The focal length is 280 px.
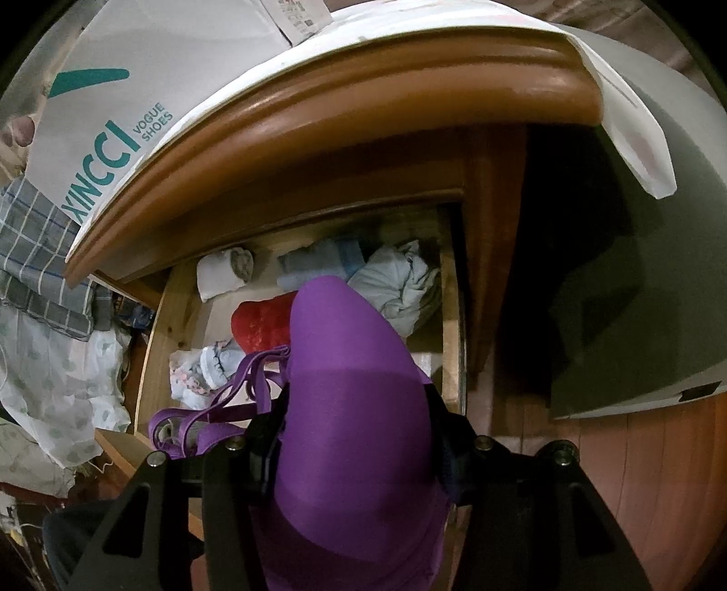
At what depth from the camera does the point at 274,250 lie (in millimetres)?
349

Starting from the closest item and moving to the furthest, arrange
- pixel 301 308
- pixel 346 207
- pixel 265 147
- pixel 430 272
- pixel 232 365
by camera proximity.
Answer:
pixel 265 147
pixel 301 308
pixel 346 207
pixel 430 272
pixel 232 365

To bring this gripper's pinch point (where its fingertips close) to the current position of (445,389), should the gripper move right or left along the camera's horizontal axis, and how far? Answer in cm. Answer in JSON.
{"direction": "right", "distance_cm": 4.9}

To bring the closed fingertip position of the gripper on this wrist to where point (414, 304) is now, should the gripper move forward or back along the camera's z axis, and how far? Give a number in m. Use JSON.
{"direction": "forward", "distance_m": 0.080}

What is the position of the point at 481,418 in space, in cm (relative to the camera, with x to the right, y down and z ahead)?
(20.5, 17.6, 41.4)

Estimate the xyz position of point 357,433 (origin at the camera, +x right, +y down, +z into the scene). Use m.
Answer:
(0.000, 0.032, 0.071)

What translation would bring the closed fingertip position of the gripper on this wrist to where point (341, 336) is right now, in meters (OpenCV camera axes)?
(-0.006, -0.029, -0.042)

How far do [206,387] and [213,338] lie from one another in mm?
76

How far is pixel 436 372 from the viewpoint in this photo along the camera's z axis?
0.221m

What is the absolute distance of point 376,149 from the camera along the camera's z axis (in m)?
0.101

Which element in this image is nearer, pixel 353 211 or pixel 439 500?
pixel 439 500

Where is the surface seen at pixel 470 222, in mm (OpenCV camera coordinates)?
(61, -50, 140)

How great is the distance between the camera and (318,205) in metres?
0.137

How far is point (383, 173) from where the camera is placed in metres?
0.114

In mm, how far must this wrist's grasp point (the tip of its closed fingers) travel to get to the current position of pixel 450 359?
60

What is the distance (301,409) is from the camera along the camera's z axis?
0.252ft

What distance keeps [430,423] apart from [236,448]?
62 millimetres

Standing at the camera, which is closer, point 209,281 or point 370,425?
point 370,425

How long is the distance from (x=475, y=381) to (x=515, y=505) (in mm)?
436

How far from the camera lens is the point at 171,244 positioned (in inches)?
6.93

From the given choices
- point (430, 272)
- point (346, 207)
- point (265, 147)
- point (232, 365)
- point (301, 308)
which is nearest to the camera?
point (265, 147)

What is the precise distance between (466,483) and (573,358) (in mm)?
258

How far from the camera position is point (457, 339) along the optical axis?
0.160 meters

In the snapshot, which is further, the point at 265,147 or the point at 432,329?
the point at 432,329

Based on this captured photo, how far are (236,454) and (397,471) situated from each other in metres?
0.046

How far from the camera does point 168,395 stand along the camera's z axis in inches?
11.74
